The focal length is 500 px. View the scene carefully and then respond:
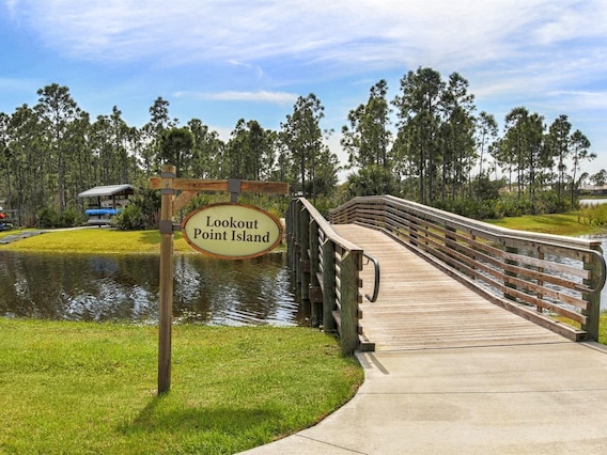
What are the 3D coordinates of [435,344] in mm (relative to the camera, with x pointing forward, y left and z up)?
(5774, -1505, -1336)

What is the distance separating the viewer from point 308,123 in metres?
43.2

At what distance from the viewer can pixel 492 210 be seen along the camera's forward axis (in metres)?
39.5

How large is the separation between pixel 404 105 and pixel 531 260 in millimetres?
33975

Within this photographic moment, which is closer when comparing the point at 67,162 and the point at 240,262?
the point at 240,262

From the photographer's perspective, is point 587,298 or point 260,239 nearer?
point 260,239

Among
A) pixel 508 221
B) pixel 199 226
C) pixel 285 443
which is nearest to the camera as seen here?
pixel 285 443

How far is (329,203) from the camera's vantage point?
121ft

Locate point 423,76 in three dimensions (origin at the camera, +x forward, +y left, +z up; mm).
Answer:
(36968, -8781, 11063)

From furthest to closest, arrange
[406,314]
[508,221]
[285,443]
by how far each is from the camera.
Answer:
[508,221] > [406,314] > [285,443]

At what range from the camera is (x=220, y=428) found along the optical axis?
12.1ft

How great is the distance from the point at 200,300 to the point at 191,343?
681cm

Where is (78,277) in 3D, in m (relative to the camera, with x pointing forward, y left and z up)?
(19.11, 8.68, -1.92)

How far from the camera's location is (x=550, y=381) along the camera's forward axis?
4497 mm

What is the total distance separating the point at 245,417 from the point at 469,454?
5.44 feet

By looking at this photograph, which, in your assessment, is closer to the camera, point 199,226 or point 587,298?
point 199,226

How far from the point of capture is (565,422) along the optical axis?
12.0 feet

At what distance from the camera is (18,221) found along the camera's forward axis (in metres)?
46.1

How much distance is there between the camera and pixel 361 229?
15.9 m

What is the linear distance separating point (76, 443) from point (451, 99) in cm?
3811

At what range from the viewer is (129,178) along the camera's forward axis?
75552 millimetres

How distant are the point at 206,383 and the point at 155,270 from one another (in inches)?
649

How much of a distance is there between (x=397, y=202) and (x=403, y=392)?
10145 mm
